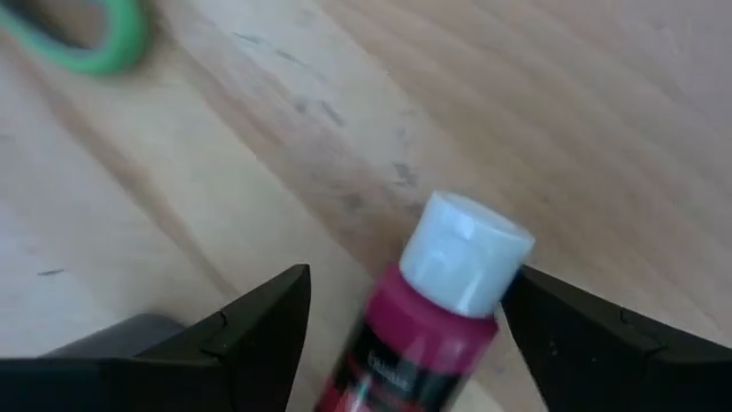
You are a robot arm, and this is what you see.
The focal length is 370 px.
Operator: If I'm looking through this camera, how far away is the red paint bottle at [429, 315]? (in m)
Robot: Close to 0.087 metres.
Operator: Along the camera's depth axis, how much farther is point [98, 160] than point [652, 294]? (in m)
Robot: Close to 0.034 metres.
Operator: Of point [127, 243] and point [442, 131], which has the smaller depth?
Robot: The nearer one is point [442, 131].
Operator: How far back is point [87, 31] relative to point [522, 121], as seen by the camera? (in m)
Robot: Point [87, 31] sits 0.023 metres further back.
Operator: camera to point [452, 282] distance pls
(in m)
Robot: About 0.088 metres from the camera.
Operator: I'm wondering how far the red paint bottle at [429, 315] is from point [652, 294]. (in m)
Robot: Roughly 0.069 metres.
Operator: Please estimate how far point [522, 121] lies from point [127, 243]. (in m)
Robot: Around 0.147 metres, point to point.
